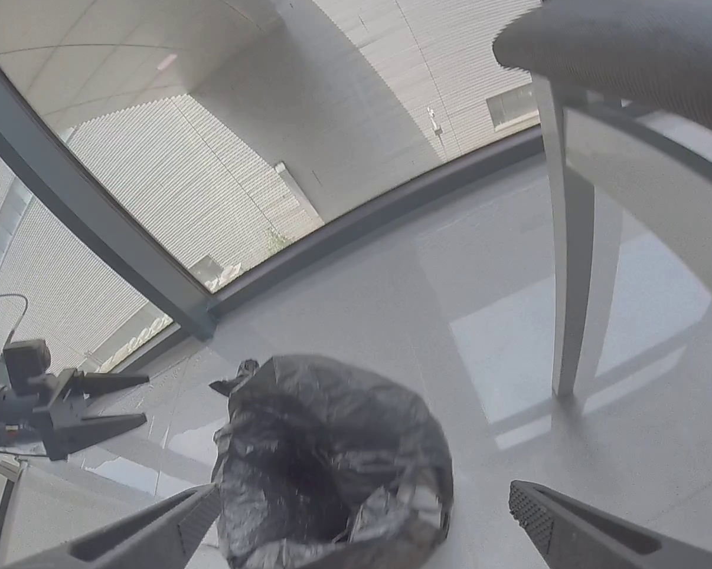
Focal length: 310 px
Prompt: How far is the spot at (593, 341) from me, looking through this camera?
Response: Approx. 36.9 centimeters

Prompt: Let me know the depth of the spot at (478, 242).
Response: Approx. 62.8 centimeters

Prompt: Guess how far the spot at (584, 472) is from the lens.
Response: Approx. 26.3 centimeters

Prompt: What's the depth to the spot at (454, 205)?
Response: Approx. 75.6 centimeters

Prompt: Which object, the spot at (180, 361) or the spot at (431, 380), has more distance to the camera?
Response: The spot at (180, 361)

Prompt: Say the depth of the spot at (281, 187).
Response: Approx. 83.6 centimeters

